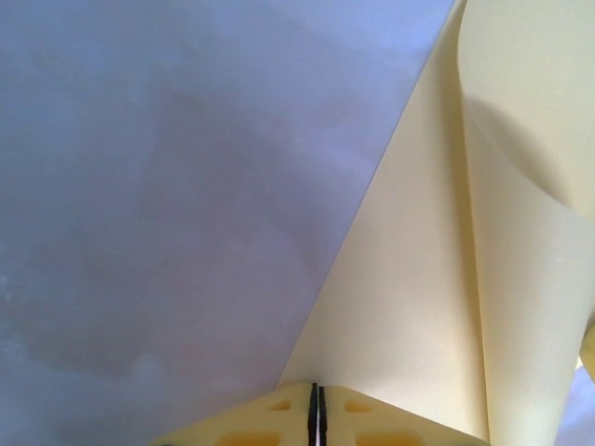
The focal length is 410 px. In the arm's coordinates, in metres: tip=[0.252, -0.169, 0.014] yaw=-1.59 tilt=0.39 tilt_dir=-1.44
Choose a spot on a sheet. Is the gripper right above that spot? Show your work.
Sheet: at (405, 292)
Where the gripper would land: (314, 396)
Error right in the picture ~ 0.021 m
Error up in the picture ~ 0.024 m
Picture right, in the arm's axes = (cos(yaw), sin(yaw)) = (cos(-1.59), sin(-1.59)) = (-0.019, -1.000)
Picture up, in the arm's axes = (-sin(yaw), cos(yaw)) = (1.000, -0.019)
Move = error right * picture right + error up * picture up = 0.021 * (-0.019, -1.000) + 0.024 * (1.000, -0.019) = (0.024, -0.021) m
Goal = tip + move = (0.252, -0.169) + (0.024, -0.021) = (0.276, -0.190) m
Length of the move = sqrt(0.024**2 + (-0.021)**2) = 0.032 m
Lined up (within 0.02 m)? 0.032 >= 0.02, so no
